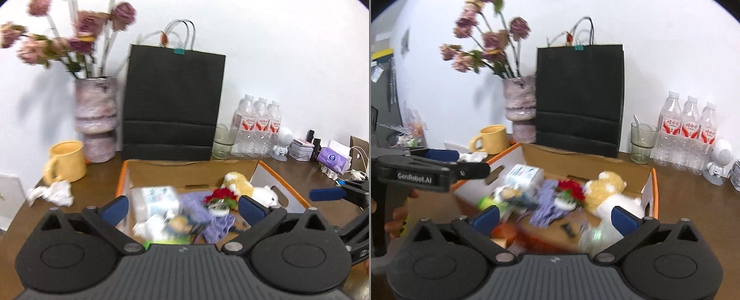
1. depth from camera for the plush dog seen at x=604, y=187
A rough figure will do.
29 cm.
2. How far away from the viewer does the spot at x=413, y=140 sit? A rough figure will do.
119 cm.
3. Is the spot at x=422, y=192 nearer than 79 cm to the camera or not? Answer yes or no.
Yes.
